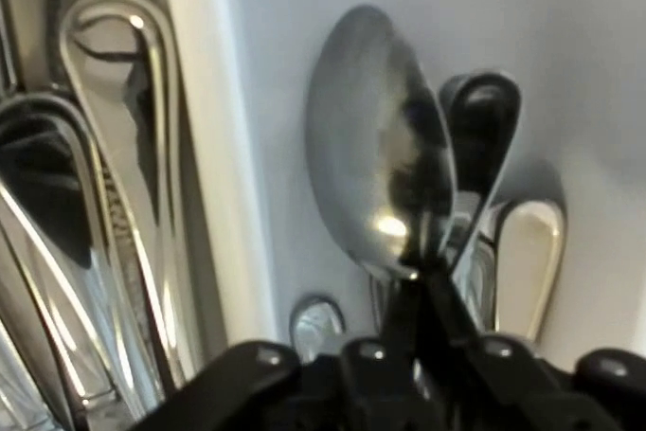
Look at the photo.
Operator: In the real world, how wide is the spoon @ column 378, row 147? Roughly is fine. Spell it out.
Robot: three centimetres
